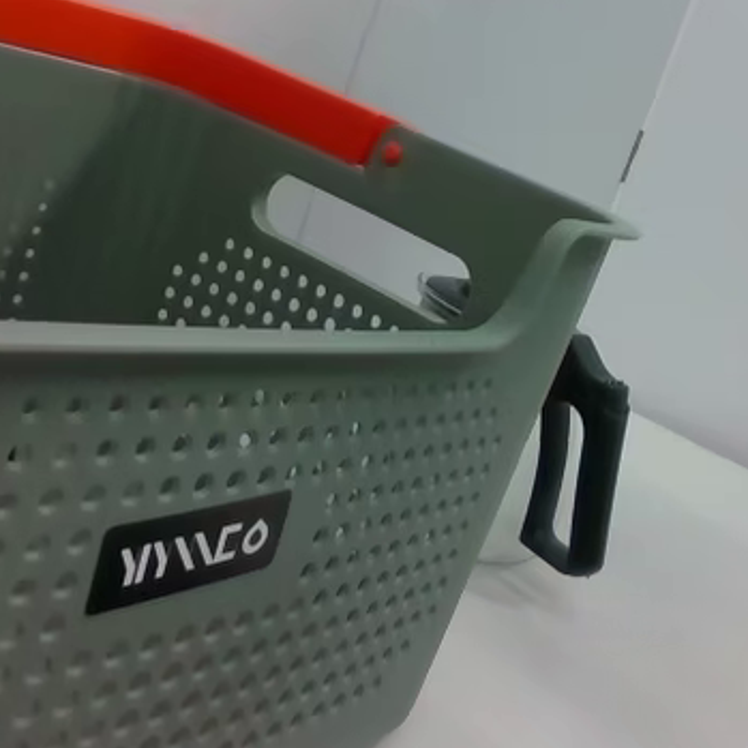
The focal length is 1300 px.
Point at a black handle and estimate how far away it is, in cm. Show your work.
Location: (586, 386)
Opposite edges: (558, 571), (595, 349)
Size in the image = √((595 - 558)² + (571 - 349)²) = 225 px
Real size ≈ 10.4 cm
Distance from the camera = focal length · real size / size in the image = 1300 · 10.4 / 225 = 60.1 cm
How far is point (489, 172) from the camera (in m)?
0.474
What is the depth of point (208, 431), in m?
0.290
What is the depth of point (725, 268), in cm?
100.3
